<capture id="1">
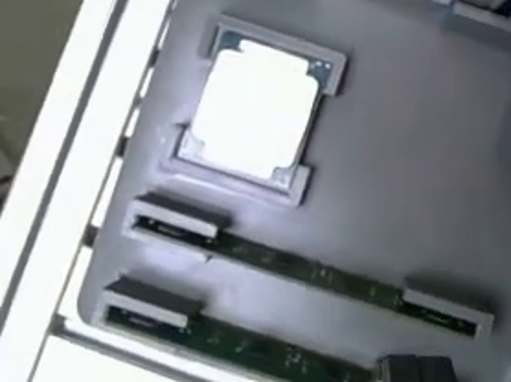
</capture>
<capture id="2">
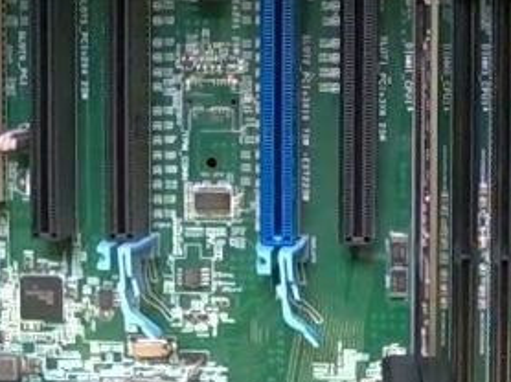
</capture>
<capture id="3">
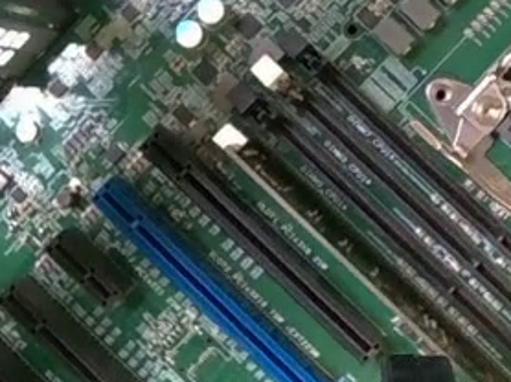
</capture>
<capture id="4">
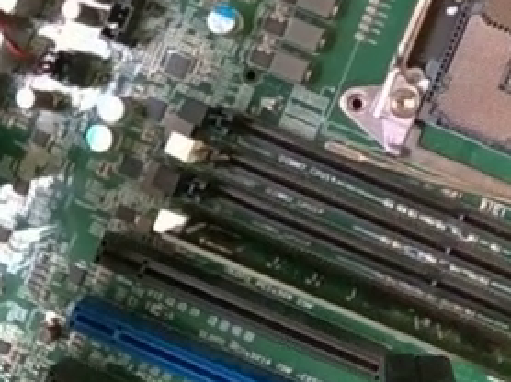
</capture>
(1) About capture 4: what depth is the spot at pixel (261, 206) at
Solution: Approximately 21.5 cm
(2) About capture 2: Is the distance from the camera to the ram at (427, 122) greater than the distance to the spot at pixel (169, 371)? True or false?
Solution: False
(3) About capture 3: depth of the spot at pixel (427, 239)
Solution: Approximately 21.1 cm
